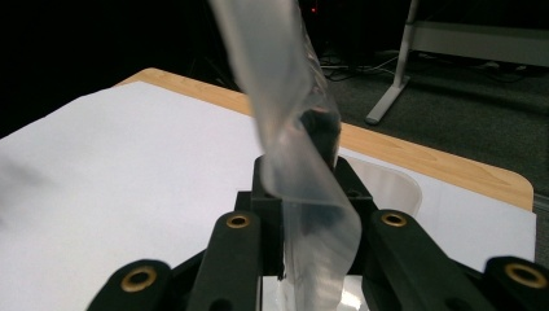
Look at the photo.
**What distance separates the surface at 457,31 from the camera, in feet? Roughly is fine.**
4

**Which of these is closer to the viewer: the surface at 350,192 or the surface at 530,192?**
surface at 350,192

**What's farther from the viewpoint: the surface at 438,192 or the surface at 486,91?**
surface at 486,91

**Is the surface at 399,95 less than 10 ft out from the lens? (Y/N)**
Y

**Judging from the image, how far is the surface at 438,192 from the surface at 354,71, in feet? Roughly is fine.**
5

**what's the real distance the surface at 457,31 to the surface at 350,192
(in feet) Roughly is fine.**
5

